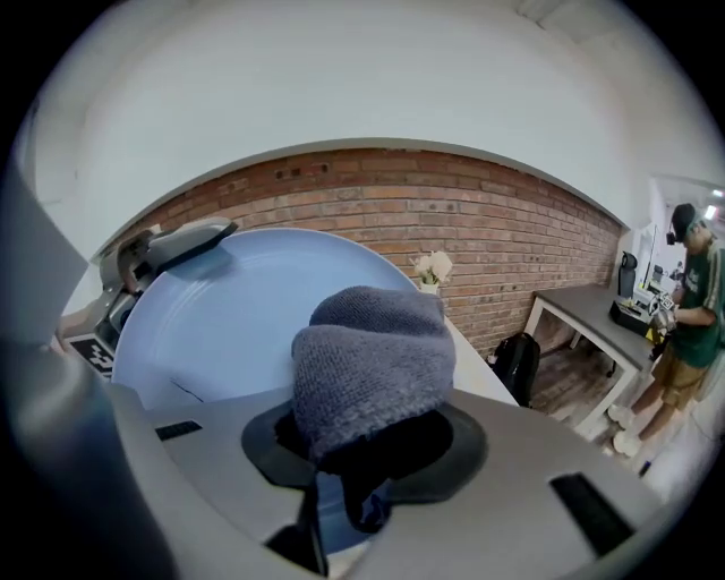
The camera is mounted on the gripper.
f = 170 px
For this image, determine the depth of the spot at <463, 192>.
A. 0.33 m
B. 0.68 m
B. 0.68 m
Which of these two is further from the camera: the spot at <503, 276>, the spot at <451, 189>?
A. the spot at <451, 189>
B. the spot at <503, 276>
B. the spot at <503, 276>
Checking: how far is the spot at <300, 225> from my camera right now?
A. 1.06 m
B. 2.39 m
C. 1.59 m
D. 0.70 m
D. 0.70 m
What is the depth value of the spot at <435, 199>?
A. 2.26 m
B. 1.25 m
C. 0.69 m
C. 0.69 m
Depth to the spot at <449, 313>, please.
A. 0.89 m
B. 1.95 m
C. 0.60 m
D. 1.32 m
A. 0.89 m
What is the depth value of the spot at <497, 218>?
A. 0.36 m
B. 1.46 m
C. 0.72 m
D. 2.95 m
C. 0.72 m
